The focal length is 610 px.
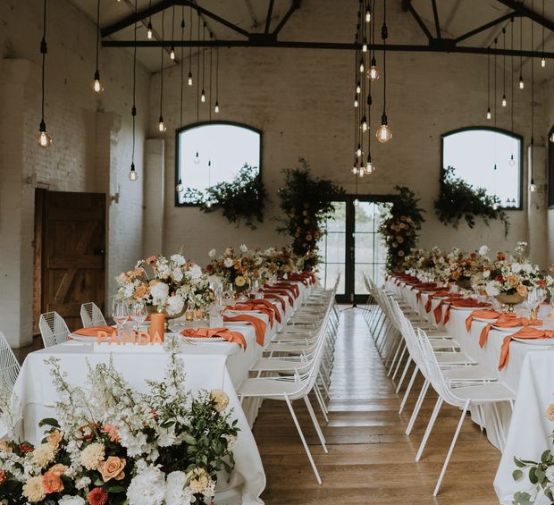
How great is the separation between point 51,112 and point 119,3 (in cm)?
263

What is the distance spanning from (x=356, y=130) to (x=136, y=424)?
39.1ft

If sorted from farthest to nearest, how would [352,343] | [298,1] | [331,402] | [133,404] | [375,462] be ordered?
[298,1]
[352,343]
[331,402]
[375,462]
[133,404]

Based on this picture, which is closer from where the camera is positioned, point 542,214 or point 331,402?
point 331,402

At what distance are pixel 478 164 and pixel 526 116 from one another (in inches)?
61.8

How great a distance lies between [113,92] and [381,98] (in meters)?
5.98

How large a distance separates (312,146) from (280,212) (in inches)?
66.4

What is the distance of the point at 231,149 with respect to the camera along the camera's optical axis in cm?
1403

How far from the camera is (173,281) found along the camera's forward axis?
371 centimetres

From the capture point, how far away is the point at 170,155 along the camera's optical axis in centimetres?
1398

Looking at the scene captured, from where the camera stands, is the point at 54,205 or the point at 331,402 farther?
the point at 54,205

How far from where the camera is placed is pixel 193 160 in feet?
46.0

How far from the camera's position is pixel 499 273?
5038 mm

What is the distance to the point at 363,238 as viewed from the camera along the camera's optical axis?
14102 mm

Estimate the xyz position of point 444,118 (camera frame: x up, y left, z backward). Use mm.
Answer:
(3093, -3862, -14096)

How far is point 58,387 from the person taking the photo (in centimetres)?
280

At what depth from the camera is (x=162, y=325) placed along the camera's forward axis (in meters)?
3.55

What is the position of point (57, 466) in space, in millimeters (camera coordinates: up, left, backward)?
(-894, 918, -2556)

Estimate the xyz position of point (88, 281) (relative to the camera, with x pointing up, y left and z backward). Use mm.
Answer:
(-443, 2844, -9167)

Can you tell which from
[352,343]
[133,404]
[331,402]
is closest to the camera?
[133,404]

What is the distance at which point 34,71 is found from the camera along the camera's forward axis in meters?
8.17

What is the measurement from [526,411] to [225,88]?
39.0 ft

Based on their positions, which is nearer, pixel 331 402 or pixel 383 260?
pixel 331 402
